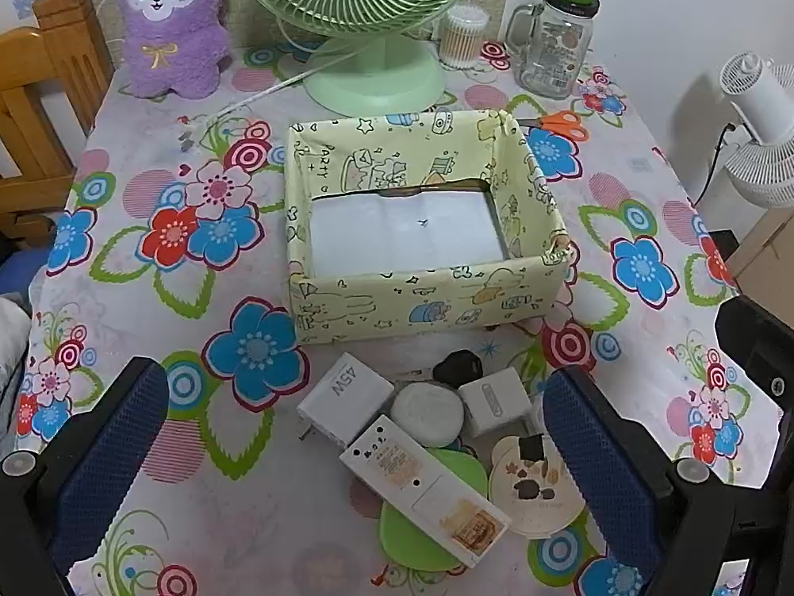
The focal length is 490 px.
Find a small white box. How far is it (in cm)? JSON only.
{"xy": [350, 394], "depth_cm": 32.8}
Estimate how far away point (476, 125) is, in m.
0.404
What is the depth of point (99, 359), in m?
0.358
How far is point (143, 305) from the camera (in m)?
0.392
